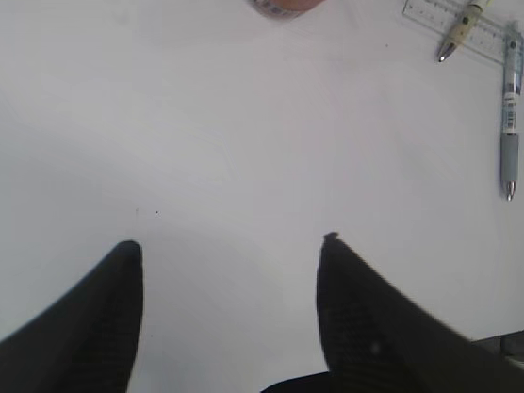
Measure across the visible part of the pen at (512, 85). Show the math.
True size ≈ 14.4 cm
Endpoints: (507, 199), (516, 24)
Size in the image = sqrt((516 - 507)^2 + (199 - 24)^2) = 175 px
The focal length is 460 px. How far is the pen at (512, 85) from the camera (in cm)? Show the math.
Depth = focal length * true size / size in the image = 460 * 14.4 / 175 = 37.9 cm
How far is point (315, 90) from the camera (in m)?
0.336
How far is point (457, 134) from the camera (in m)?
0.371
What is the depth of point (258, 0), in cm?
30.8
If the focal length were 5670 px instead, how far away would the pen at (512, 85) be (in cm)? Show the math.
Depth = focal length * true size / size in the image = 5670 * 14.4 / 175 = 466.6 cm
